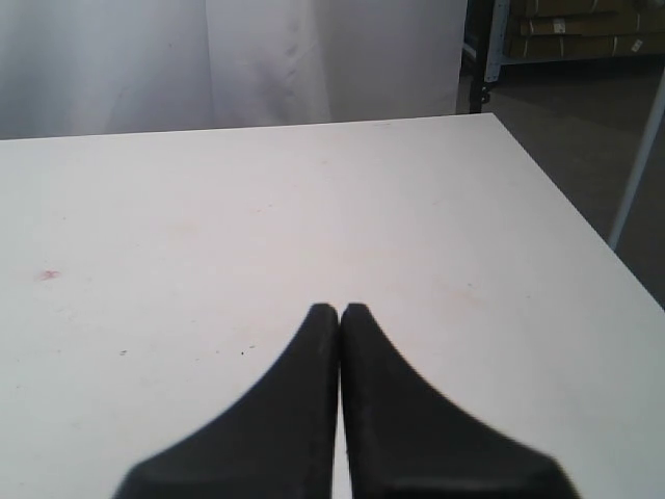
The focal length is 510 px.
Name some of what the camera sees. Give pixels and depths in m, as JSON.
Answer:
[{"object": "metal rack leg", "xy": [483, 61], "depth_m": 0.929}]

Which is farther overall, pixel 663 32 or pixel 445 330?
pixel 663 32

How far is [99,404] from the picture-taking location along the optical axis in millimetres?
325

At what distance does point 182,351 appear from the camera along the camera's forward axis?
14.16 inches

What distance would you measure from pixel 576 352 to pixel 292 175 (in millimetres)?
335

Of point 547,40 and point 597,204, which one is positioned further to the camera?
point 547,40

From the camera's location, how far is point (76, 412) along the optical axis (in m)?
0.321

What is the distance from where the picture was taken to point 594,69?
125.33 inches

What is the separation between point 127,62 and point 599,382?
2.488 ft

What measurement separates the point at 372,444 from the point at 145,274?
403mm

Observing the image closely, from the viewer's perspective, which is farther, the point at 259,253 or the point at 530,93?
the point at 530,93

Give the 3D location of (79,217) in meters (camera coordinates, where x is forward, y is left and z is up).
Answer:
(0.506, 0.247, 0.011)

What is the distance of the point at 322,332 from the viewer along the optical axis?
0.328ft

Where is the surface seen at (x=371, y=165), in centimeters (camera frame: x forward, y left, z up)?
(58.1, -4.6, 7.2)

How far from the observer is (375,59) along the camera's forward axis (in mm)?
889

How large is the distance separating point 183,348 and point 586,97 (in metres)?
2.968

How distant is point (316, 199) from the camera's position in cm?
52.5

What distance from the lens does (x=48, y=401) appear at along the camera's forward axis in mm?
328
